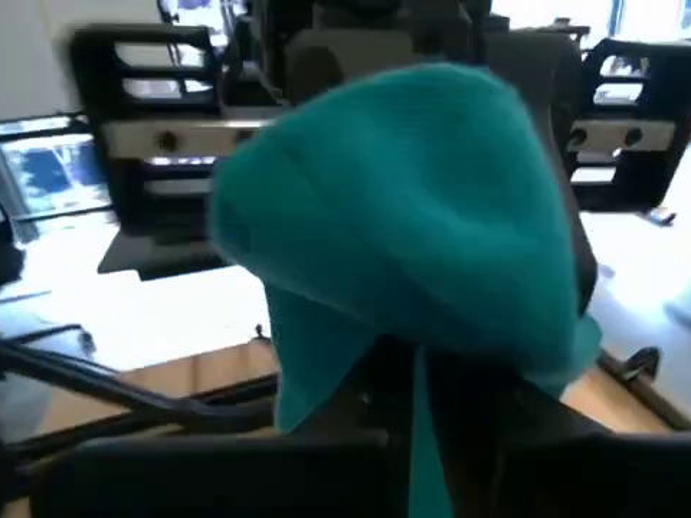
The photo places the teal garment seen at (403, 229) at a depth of 0.077 m.
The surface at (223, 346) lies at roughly 0.755 m from the camera.
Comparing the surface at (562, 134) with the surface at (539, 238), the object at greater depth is the surface at (562, 134).
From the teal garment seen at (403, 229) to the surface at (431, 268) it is 0.008 m.
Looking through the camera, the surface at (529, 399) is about 0.066 m away.
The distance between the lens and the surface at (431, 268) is 0.075 m.
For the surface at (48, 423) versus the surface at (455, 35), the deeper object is the surface at (48, 423).
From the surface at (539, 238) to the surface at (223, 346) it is 0.728 m.
